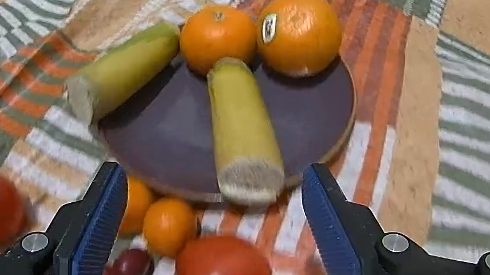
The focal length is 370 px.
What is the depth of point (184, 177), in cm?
22.4
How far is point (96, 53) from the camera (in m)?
0.341
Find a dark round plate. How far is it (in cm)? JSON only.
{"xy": [158, 135], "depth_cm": 26.2}
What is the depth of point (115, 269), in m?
0.178
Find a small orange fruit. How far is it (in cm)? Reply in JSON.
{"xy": [300, 31], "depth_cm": 25.7}
